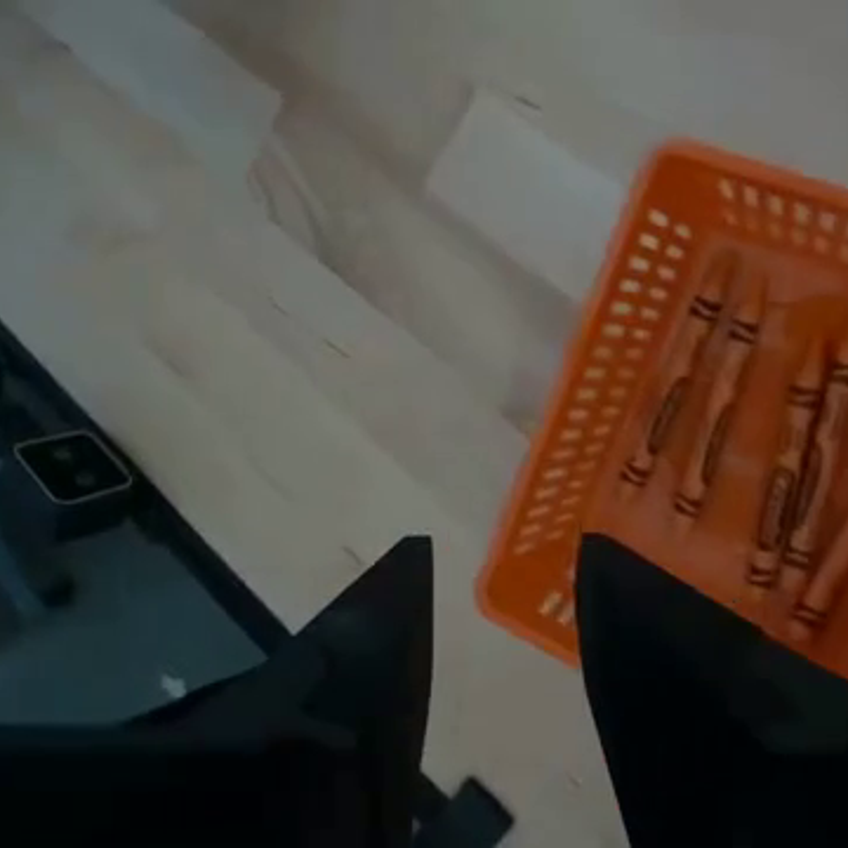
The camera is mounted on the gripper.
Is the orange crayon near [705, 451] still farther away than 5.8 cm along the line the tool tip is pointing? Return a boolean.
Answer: True
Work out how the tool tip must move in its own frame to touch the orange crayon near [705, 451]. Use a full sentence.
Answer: In the gripper's own frame, the offset from the fingertips to the orange crayon near [705, 451] is 8.0 cm to the right, 4.2 cm down and 14.3 cm forward.
